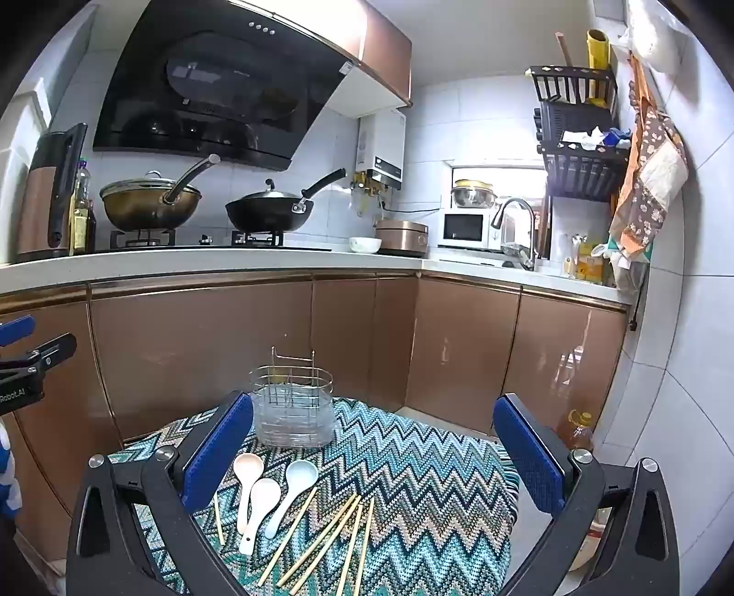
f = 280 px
From this vantage point, how far off is the spot at pixel column 285, row 76?
Answer:
It's 731 mm away.
Does the spot at pixel column 135, row 331 or the spot at pixel column 380, row 99 sit farther from the camera?
Answer:
Probably the spot at pixel column 380, row 99.
Quick one: depth of the spot at pixel column 491, row 297?
Answer:
That's 1039 mm.
Give the depth of the spot at pixel column 252, row 521 relative to the camera.
Answer:
Estimated at 266 mm.
